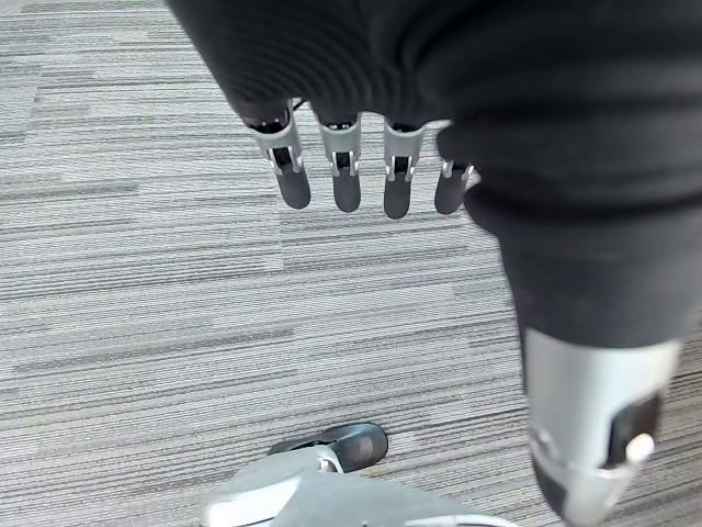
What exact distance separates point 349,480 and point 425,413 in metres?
0.341

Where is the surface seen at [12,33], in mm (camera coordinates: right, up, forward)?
(-656, 474, 631)

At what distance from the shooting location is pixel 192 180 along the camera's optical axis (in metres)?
0.583

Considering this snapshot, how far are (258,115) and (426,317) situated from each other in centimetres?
48.7

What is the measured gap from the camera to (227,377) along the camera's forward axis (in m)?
0.495

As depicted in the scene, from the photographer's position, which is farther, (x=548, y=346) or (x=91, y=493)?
(x=91, y=493)

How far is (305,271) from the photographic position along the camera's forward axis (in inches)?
21.93

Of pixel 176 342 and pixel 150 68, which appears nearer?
pixel 176 342

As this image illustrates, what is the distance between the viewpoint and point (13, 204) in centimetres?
53.0

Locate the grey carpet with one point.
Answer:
[132,298]

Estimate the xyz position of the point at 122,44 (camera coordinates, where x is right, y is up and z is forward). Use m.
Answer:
(-0.451, 0.457, 0.654)

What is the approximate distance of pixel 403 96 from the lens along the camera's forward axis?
82 mm

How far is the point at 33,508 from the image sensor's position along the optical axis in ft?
1.366

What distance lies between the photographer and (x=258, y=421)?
1.575ft

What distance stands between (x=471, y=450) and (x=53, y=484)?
557mm

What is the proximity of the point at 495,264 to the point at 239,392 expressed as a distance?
46.5 cm

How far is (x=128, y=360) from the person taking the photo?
48.5 cm

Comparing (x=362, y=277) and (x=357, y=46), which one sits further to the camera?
(x=362, y=277)
